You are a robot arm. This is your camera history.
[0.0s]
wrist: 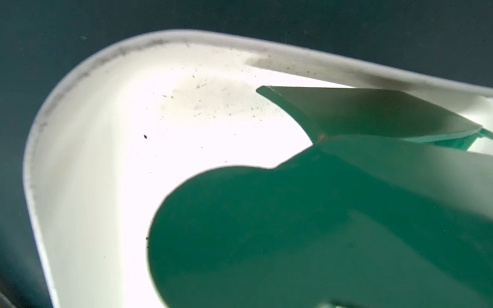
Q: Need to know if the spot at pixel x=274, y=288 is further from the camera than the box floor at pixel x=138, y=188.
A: no
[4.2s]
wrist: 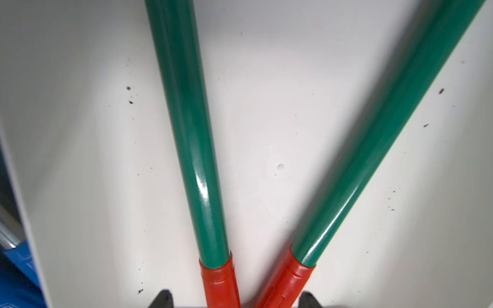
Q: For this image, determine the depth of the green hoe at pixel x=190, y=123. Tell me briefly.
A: Somewhere near 12 cm.
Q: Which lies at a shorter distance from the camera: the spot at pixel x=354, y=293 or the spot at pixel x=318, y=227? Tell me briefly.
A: The spot at pixel x=318, y=227.
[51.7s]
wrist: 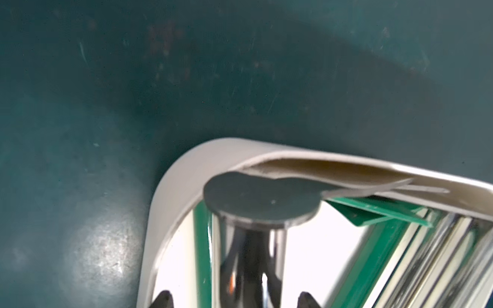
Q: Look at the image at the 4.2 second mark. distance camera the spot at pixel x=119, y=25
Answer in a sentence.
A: The spot at pixel x=119, y=25 sits about 13 cm away.
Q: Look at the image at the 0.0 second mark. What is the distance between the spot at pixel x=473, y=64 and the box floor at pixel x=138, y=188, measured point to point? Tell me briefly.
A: Around 22 cm.
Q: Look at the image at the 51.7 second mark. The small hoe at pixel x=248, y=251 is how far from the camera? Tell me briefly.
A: 8 cm, roughly.
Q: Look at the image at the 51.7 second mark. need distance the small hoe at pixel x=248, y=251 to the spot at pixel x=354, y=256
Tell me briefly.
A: Straight line: 19 cm.
